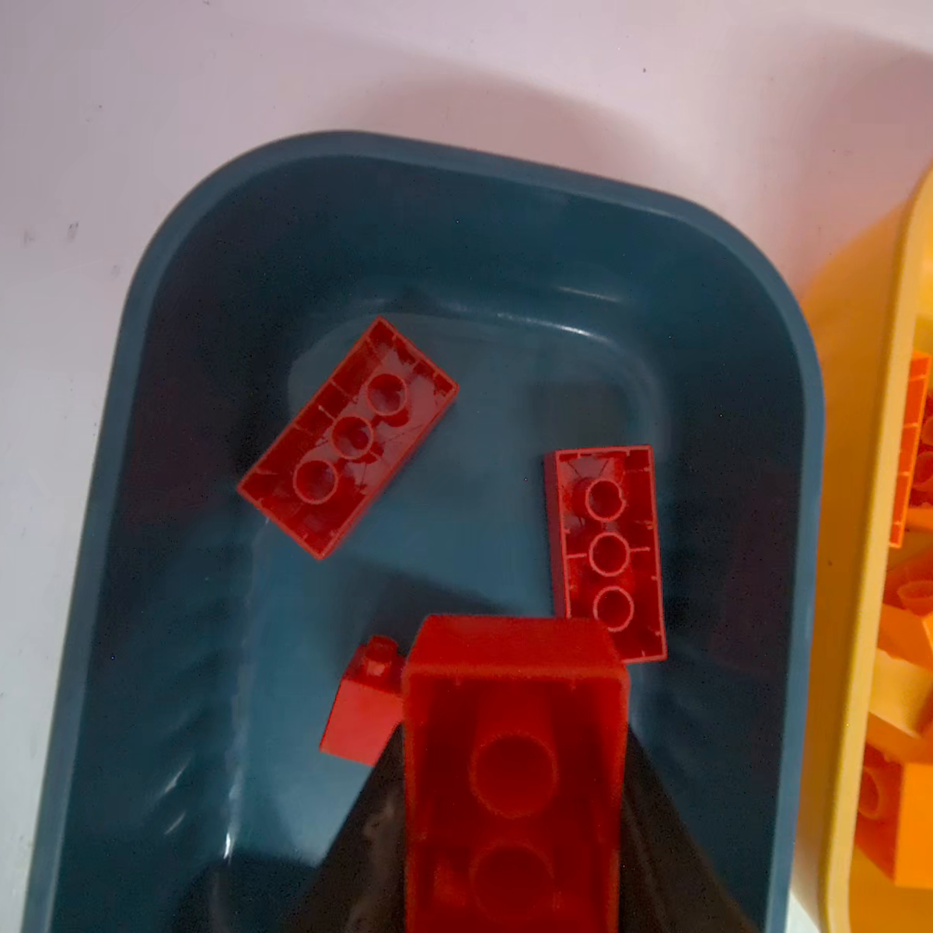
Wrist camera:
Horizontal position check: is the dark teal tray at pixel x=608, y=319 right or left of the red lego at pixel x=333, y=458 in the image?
right
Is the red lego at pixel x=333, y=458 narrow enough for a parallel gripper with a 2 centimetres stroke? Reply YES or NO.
NO
